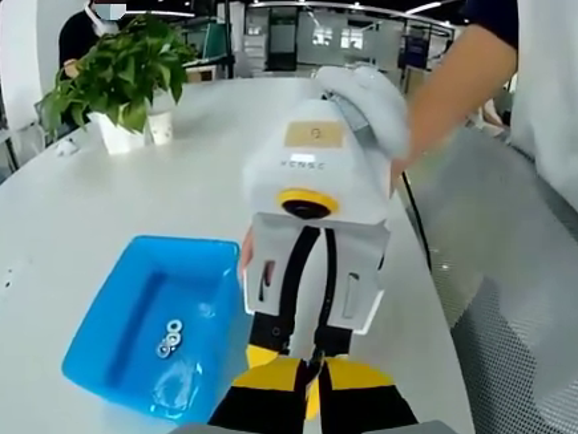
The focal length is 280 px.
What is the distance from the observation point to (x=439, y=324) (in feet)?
0.770

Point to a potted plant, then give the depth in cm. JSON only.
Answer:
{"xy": [121, 72], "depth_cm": 43.3}

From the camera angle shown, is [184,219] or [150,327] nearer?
[150,327]

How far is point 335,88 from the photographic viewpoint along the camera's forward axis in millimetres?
122

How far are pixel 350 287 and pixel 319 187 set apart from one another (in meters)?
0.072

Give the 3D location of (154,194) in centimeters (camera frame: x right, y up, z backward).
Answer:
(-22.8, 4.0, -43.8)

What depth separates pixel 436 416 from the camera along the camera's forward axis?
6.26 inches

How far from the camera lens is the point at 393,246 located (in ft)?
1.088

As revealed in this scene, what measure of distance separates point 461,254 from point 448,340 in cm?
11.9

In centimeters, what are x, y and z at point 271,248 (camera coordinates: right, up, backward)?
(-1.1, -2.0, -17.5)

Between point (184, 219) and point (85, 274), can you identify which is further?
point (184, 219)

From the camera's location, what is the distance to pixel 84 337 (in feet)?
0.558

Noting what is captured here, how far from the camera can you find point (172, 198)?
425 millimetres

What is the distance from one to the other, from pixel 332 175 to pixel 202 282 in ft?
0.713

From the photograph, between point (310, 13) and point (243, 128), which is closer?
point (243, 128)

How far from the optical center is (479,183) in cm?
29.5

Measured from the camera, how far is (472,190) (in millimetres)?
305

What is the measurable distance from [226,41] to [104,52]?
4.275 ft
